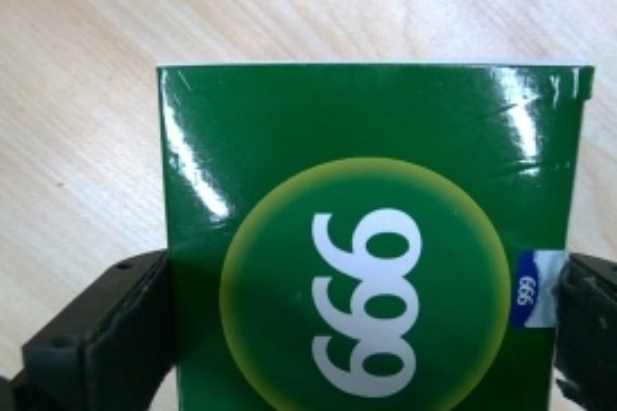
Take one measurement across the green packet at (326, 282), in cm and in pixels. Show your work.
True size ≈ 6.8 cm
Opposite edges: (172, 282), (545, 282)
Size in pixels = 545 − 172 = 373 px
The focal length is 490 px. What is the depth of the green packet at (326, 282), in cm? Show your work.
Distance = focal length × true size / size in pixels = 490 × 6.8 / 373 = 8.9 cm
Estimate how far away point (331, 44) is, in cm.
15.4
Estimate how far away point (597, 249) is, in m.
0.166
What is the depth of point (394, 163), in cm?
8.4
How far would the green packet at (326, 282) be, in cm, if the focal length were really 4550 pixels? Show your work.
Distance = focal length × true size / size in pixels = 4550 × 6.8 / 373 = 82.9 cm
